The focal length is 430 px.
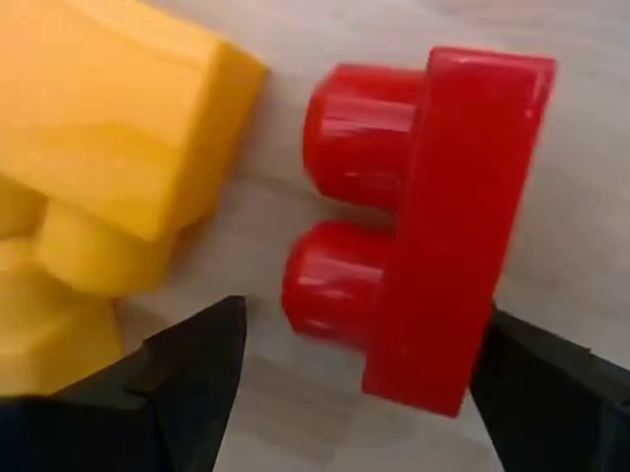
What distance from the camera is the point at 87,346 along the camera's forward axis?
0.10m

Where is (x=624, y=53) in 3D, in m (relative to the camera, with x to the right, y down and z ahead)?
(0.063, -0.037, 0.086)

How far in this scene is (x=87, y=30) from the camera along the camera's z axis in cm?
6.8

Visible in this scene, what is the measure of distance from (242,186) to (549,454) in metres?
0.08

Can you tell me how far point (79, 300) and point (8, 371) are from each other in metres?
0.02

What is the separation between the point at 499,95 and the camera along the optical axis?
2.50 inches

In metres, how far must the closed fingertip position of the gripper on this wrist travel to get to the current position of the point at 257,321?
0.03

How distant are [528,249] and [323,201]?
4.9 centimetres

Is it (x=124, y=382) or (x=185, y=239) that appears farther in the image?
(x=185, y=239)

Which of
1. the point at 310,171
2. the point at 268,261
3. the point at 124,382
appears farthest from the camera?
the point at 268,261

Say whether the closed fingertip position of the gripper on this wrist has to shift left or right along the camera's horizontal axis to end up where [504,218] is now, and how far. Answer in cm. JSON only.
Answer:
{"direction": "right", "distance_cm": 2.0}

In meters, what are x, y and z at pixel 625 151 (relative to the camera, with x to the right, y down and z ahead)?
(0.066, -0.018, 0.090)

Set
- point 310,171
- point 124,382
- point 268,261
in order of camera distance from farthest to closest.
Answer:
1. point 268,261
2. point 310,171
3. point 124,382

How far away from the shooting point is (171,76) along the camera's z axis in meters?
0.07

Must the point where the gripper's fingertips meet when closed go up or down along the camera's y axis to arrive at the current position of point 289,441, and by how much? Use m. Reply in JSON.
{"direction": "down", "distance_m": 0.039}

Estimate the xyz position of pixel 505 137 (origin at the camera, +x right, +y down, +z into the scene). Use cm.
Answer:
(2.9, -1.5, 6.5)

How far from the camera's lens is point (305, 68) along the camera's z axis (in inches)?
3.72

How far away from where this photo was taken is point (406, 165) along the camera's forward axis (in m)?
0.07

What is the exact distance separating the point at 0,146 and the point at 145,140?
0.03 metres

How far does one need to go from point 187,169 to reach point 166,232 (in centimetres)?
1.3

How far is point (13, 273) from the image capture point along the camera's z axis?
8.8cm

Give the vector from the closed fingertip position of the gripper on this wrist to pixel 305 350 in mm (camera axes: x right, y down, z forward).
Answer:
(-13, 11, 2)

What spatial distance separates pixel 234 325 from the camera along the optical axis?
3.56 inches

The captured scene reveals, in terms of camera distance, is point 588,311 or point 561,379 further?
point 588,311

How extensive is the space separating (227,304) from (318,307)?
0.02 m

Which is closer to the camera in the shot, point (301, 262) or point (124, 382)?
point (124, 382)

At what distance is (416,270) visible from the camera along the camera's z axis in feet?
0.24
